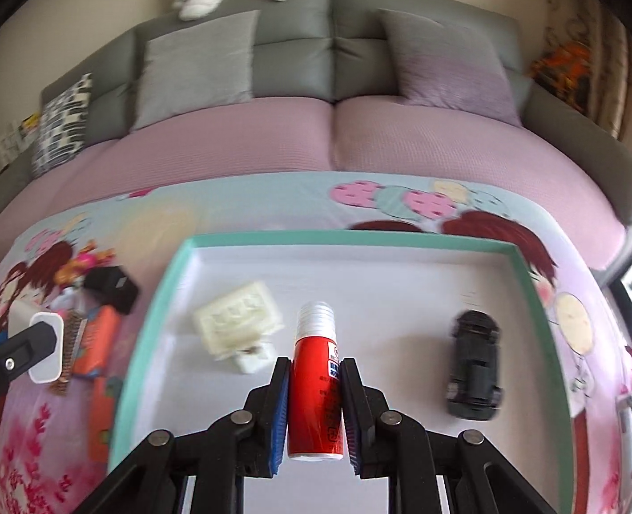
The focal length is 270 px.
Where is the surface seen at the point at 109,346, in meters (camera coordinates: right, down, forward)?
(-0.180, 0.071, 0.178)

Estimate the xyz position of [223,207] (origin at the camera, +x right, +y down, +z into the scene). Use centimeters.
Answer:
(-10.6, -6.0, 30.1)

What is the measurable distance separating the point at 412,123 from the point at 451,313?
1.472 feet

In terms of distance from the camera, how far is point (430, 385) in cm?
15.2

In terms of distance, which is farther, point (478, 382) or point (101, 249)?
point (101, 249)

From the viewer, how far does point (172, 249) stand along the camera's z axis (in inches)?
10.12

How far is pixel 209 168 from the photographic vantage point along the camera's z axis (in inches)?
16.05

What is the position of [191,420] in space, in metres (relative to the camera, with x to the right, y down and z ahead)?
(-0.082, 0.105, 0.142)

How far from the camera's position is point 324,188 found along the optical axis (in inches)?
12.51

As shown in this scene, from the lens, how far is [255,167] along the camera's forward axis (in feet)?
1.315

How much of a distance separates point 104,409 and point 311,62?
0.960 m

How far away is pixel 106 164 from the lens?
51.1cm

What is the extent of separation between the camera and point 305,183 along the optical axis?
32.7 cm

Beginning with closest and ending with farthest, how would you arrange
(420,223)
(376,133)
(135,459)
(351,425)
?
(135,459)
(351,425)
(420,223)
(376,133)

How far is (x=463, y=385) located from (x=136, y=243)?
0.338m

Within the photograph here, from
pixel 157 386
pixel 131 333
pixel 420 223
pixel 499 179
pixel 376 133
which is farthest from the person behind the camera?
pixel 376 133

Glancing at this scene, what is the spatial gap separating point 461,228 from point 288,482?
0.874ft

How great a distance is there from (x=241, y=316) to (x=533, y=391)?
0.218 metres

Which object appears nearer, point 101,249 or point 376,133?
point 101,249

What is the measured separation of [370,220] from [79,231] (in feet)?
1.380

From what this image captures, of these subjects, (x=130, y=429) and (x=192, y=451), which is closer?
(x=192, y=451)

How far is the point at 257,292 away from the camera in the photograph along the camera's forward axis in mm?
175

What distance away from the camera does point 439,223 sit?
0.259 metres
